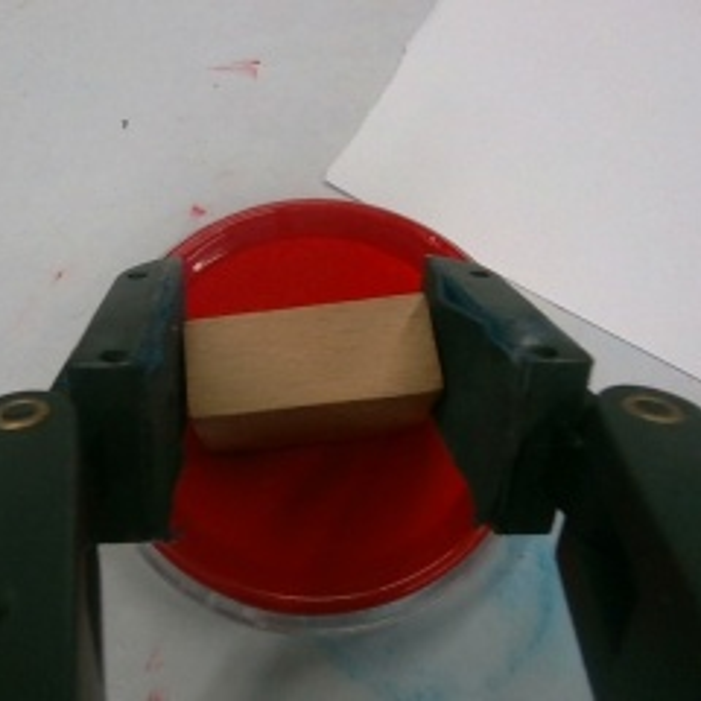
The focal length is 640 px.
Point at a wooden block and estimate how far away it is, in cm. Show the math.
Position in the image: (316, 372)
Opposite edges: (186, 389), (436, 360)
Span in the image = √((436 - 186)² + (389 - 360)²) = 252 px
Physical span ≈ 3.4 cm
Depth = focal length × physical span / span in the image = 640 × 3.4 / 252 = 8.6 cm
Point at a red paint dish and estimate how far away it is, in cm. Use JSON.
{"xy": [322, 530], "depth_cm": 10.4}
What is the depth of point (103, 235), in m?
0.144
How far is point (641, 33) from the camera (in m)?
0.155
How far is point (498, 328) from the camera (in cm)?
7.5
